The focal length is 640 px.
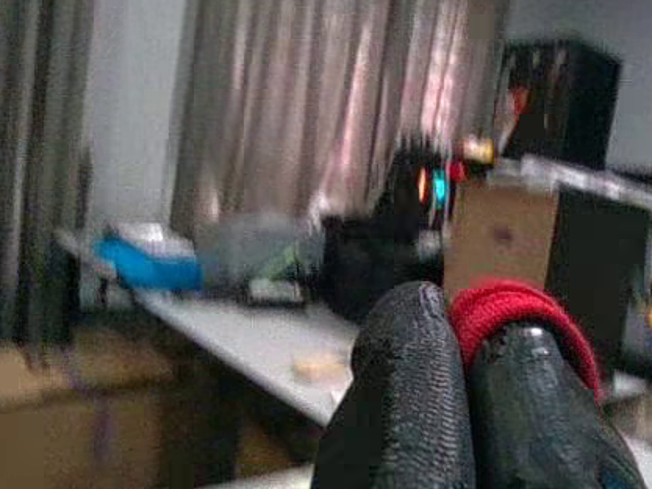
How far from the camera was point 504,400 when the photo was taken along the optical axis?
66 millimetres

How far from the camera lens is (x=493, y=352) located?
7.4 centimetres

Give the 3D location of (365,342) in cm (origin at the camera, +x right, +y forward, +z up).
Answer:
(0.5, 7.9, -1.2)

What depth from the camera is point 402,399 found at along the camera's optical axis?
0.06m

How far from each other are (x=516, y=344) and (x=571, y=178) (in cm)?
99.7

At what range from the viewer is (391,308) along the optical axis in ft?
0.27

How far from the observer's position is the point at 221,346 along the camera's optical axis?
42.62 inches

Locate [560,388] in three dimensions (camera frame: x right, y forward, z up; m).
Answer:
(0.025, 0.065, -0.015)

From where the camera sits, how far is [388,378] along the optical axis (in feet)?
0.22

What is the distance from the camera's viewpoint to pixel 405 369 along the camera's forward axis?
6.9 centimetres

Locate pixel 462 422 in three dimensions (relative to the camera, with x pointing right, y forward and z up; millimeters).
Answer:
(14, 64, -18)

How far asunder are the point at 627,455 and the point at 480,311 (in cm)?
2.4

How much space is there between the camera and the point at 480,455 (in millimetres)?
64

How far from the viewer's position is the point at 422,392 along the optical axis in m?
0.07

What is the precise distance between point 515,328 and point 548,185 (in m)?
0.95
